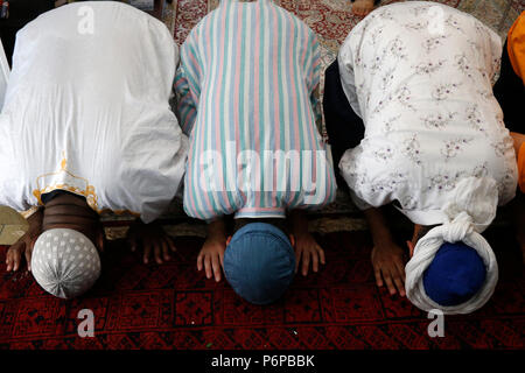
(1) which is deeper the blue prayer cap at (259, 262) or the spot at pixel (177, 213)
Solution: the spot at pixel (177, 213)
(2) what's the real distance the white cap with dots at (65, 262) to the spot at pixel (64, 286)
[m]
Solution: ~0.08m
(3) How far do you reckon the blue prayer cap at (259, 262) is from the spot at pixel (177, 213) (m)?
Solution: ~0.50m
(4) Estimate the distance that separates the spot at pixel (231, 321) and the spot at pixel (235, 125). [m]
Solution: ~0.55m
